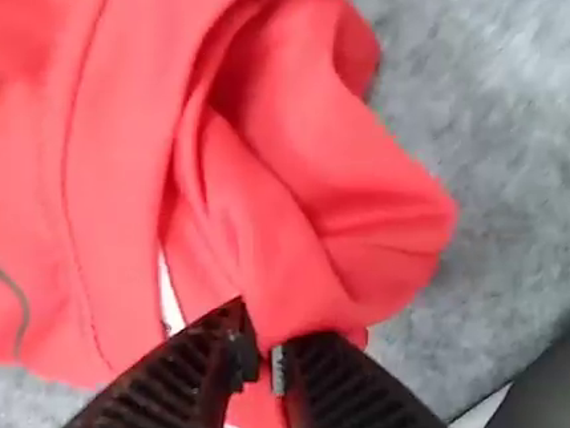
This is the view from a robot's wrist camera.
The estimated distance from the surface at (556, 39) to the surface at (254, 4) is 0.070 meters.
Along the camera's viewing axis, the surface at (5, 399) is 0.215 meters out.
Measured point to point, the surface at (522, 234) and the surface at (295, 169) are 0.069 meters apart.
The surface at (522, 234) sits 0.165 meters from the camera.
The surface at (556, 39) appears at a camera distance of 0.142 meters.
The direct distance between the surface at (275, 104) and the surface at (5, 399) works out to 0.153 meters.
